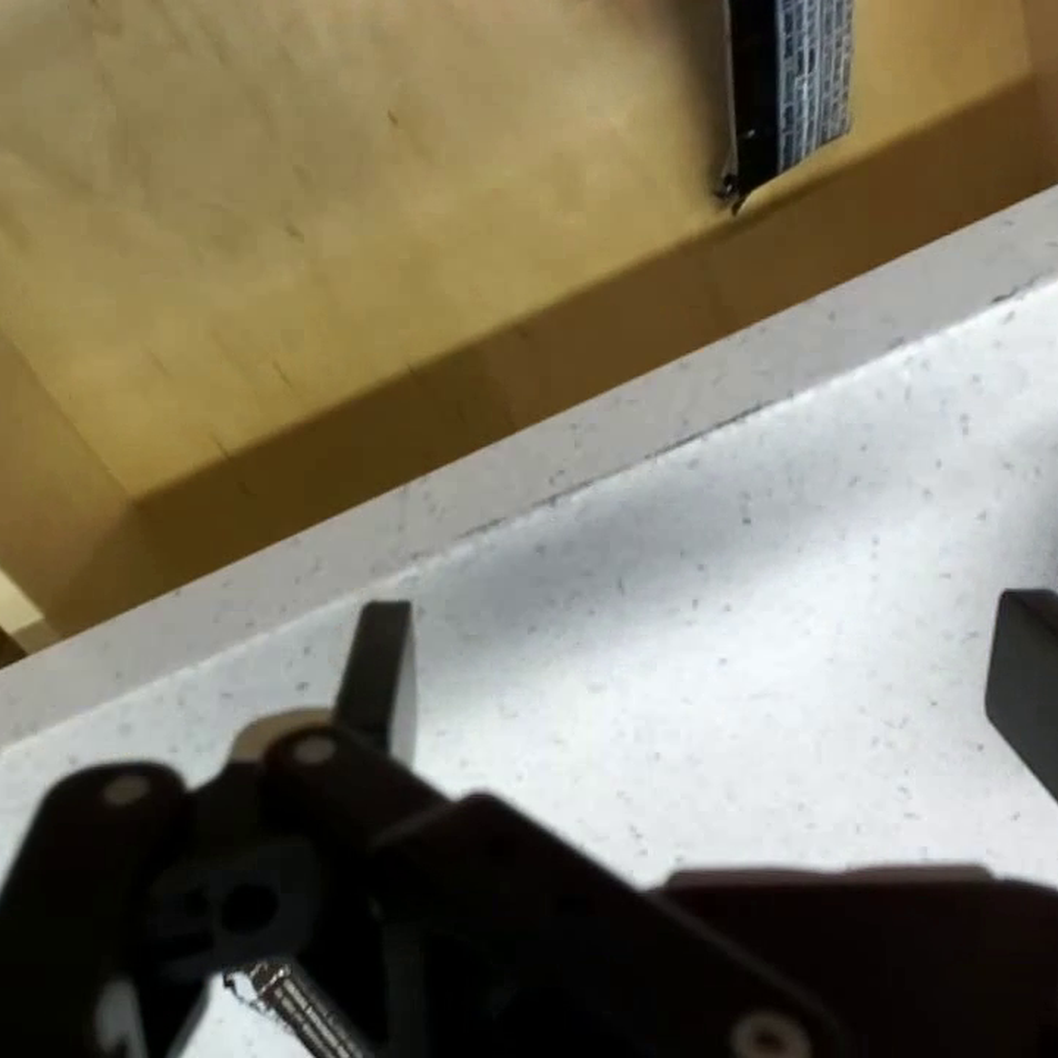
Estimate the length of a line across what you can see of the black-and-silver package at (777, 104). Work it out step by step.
Physical size ≈ 3.7 cm
Edges: (729, 103), (848, 106)
Size in pixels = √((848 − 729)² + (106 − 103)²) = 119 px
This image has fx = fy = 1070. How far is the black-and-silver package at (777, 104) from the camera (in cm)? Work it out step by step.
Distance = focal length × physical size / size in pixels = 1070 × 3.7 / 119 = 33.3 cm
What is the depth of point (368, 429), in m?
0.39
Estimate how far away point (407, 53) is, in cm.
32.2
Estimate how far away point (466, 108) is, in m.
0.33
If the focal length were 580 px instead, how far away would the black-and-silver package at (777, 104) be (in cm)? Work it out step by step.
Distance = focal length × physical size / size in pixels = 580 × 3.7 / 119 = 18.0 cm
